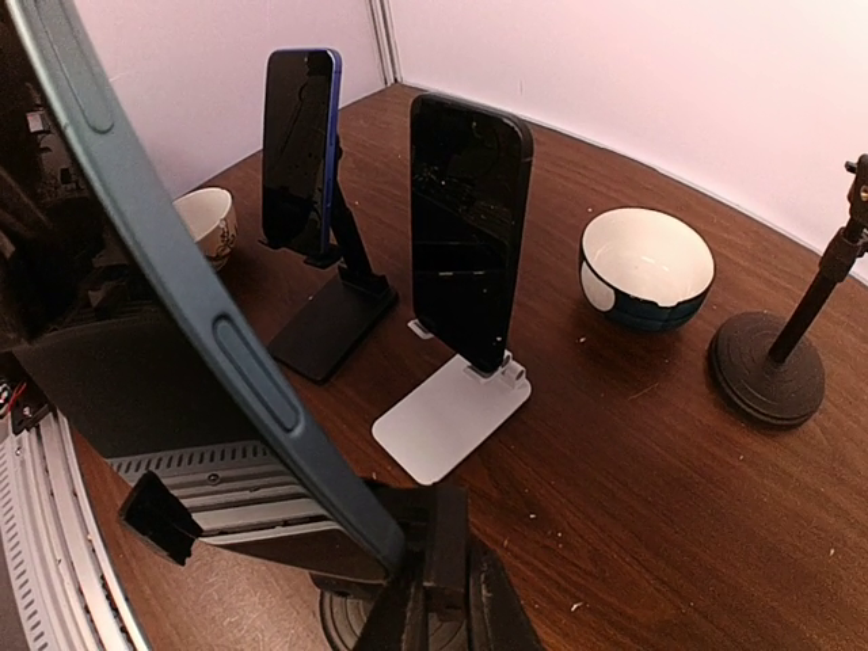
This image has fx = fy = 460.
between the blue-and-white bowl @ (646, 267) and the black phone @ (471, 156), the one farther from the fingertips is the blue-and-white bowl.
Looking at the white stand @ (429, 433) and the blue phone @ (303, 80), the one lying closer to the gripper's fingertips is the white stand.
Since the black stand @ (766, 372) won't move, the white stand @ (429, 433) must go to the right in the image to meet it.
